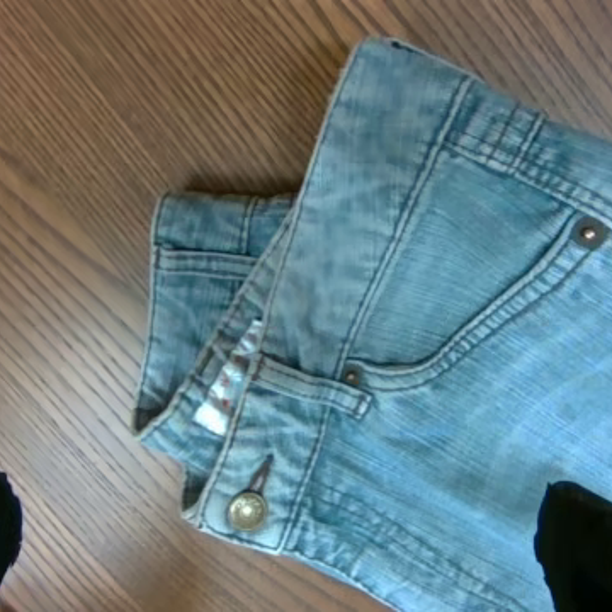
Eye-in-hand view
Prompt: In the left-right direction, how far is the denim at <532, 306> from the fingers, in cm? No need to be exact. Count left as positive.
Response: -10

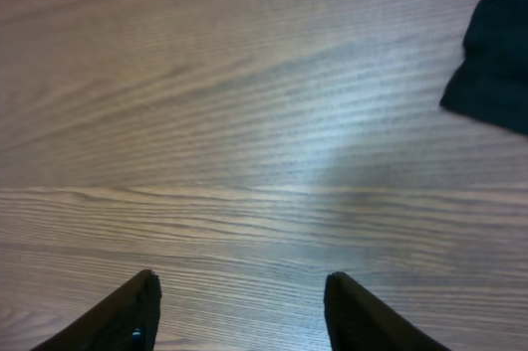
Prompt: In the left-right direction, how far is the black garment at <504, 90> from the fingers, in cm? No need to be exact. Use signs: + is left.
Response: -19

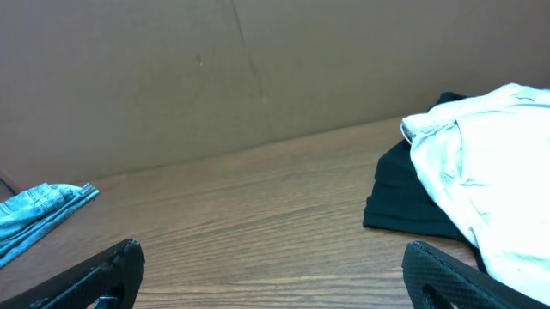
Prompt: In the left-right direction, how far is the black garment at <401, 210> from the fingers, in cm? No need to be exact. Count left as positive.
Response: -16

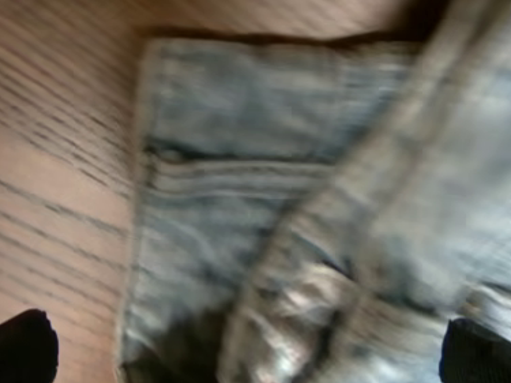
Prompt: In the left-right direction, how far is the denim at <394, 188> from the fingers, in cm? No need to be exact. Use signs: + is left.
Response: -4

